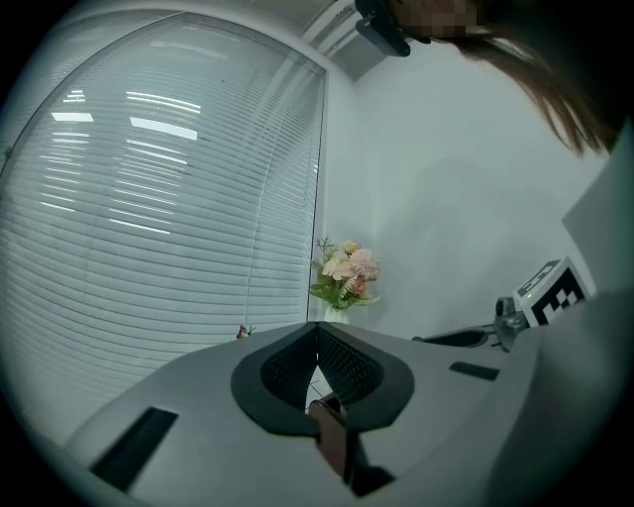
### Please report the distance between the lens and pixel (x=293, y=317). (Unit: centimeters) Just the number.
39.3

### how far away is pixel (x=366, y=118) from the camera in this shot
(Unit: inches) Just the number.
28.1

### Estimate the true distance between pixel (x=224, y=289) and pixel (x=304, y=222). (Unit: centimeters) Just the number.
28.4

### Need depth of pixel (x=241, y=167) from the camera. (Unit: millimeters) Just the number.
338

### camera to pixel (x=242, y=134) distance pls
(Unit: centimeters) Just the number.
33.8

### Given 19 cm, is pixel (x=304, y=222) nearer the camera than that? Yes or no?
no

